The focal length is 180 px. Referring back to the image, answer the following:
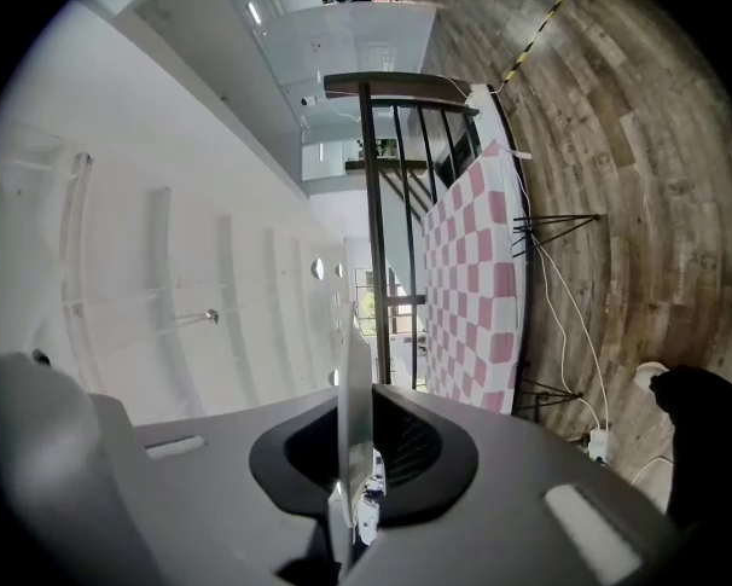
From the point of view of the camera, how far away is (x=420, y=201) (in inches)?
94.98

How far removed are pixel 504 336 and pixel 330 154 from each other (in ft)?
16.262

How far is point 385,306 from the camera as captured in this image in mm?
1068

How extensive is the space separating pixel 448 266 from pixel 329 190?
3.450m

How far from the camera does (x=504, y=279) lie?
38.0 cm

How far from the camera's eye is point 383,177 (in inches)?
94.30

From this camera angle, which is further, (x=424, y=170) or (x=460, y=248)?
(x=424, y=170)

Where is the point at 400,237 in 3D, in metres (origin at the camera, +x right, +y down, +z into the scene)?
(0.480, -0.778, 2.466)

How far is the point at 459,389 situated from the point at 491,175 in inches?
27.52

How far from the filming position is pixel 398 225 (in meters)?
2.453

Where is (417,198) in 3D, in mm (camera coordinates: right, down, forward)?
(738, -1365, 2412)

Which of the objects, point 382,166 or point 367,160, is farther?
point 382,166

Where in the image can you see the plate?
(353, 389)

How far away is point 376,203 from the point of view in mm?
1021

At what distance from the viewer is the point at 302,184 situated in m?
3.320

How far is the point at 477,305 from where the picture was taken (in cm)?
47.7

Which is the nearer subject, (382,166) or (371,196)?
(371,196)

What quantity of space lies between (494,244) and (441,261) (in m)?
0.350
